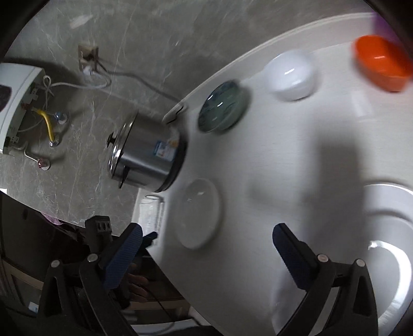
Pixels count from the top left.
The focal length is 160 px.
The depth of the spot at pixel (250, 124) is 29.9 cm.
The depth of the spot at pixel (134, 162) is 39.4 cm.
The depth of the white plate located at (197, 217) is 32.0 cm.
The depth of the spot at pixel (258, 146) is 26.2 cm.
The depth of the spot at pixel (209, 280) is 24.0 cm.
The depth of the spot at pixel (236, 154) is 30.2 cm.
